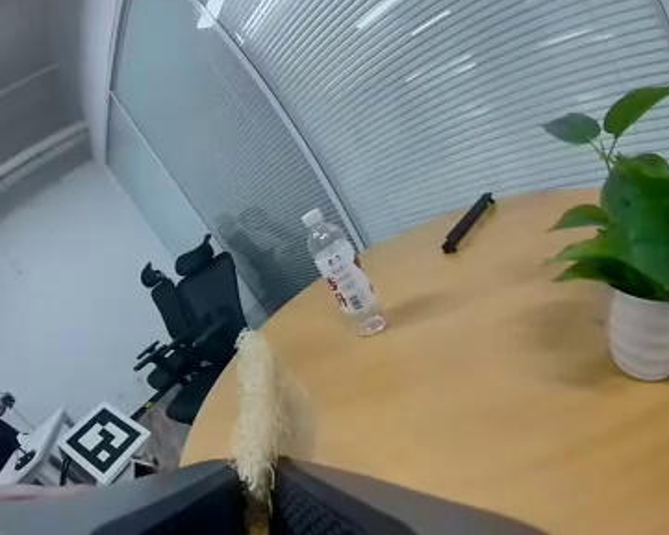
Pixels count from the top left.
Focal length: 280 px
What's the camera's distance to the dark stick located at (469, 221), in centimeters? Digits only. 64.5
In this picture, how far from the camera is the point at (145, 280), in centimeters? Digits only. 184.7
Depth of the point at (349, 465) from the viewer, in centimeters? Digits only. 26.3
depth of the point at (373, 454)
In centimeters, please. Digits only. 26.5
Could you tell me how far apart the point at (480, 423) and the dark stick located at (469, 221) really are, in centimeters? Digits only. 50.0
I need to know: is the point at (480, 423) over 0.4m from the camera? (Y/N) N
